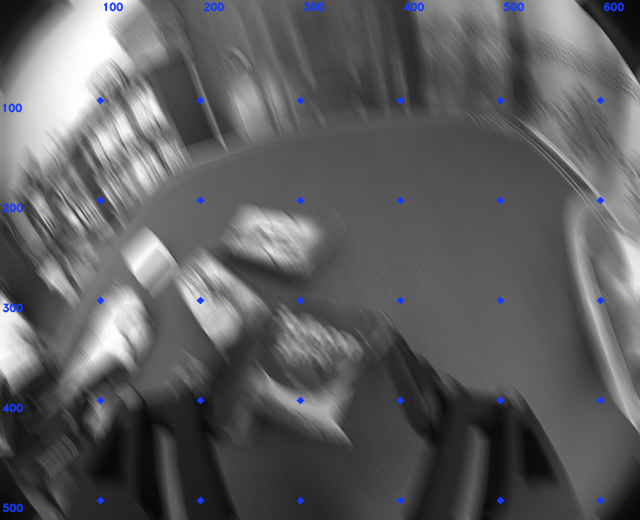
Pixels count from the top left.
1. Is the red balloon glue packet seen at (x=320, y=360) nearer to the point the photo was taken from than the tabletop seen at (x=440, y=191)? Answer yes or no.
Yes
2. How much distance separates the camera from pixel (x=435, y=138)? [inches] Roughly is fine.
11 in
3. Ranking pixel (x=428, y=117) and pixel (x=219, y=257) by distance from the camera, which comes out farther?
Pixel (x=428, y=117)
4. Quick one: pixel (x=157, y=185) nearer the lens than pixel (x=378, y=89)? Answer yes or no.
Yes
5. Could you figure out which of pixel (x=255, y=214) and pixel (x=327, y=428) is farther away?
Pixel (x=255, y=214)
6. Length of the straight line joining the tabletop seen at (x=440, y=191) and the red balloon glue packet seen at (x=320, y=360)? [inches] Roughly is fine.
7 in
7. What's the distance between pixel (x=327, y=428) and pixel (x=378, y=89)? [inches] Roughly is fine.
38 in
